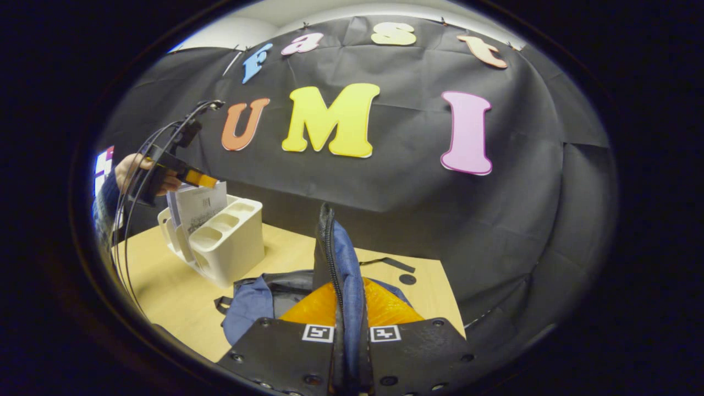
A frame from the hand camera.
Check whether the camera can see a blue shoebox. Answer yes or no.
no
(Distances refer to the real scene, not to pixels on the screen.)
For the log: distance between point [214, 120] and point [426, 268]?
135.9 cm
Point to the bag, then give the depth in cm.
[247, 305], 29.3 cm
